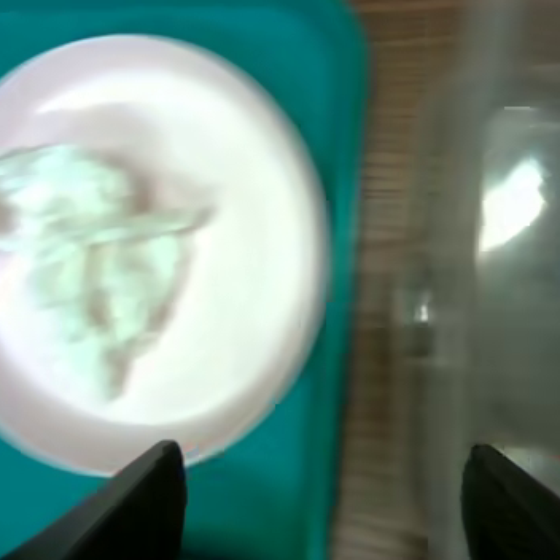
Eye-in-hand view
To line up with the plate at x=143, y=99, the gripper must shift left.
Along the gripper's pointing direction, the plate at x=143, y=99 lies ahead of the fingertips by 6 inches.
